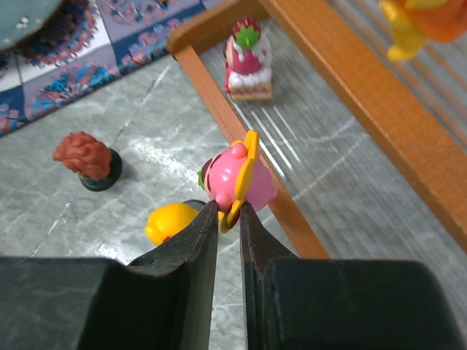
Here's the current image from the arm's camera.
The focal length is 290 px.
Tell me the width of the strawberry toy at (246, 30) in the real world.
23 millimetres
Could a parallel gripper set to 20 millimetres close around the strawberry-topped toy at (249, 56)?
A: No
B: Yes
A: No
Check whether the width of the red-brown toy at (82, 153) is under 50 millimetres.
A: Yes
B: No
A: Yes
Which lies at a shorter distance from the camera: the pink flower toy at (236, 178) or the yellow toy at (168, 220)?
A: the pink flower toy
B: the yellow toy
A: the pink flower toy
